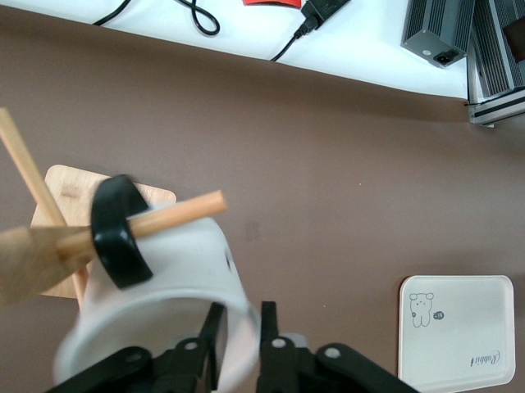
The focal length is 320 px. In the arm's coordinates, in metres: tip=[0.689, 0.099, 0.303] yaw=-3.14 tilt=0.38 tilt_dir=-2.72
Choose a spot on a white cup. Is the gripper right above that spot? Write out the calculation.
White cup: pixel (152, 314)
Spot straight below the gripper: (245, 319)
Offset right in the image ≈ -0.046 m
Offset up in the image ≈ 0.001 m
Image right, in the arm's axes = (cos(yaw), sin(yaw)) = (cos(-3.14), sin(-3.14)) = (-1.000, -0.002)
Image up, in the arm's axes = (-sin(yaw), cos(yaw)) = (0.002, -1.000)
Move = offset right · image right + offset up · image up = -0.046 · (-1.000, -0.002) + 0.001 · (0.002, -1.000) = (0.046, -0.001) m
Target = tip + move = (0.689, 0.099) + (0.046, -0.001) = (0.735, 0.098) m
Distance to move = √(0.046² + (-0.001)²) = 0.046 m
Lined up (within 0.02 m)? 0.046 ≥ 0.02, so no
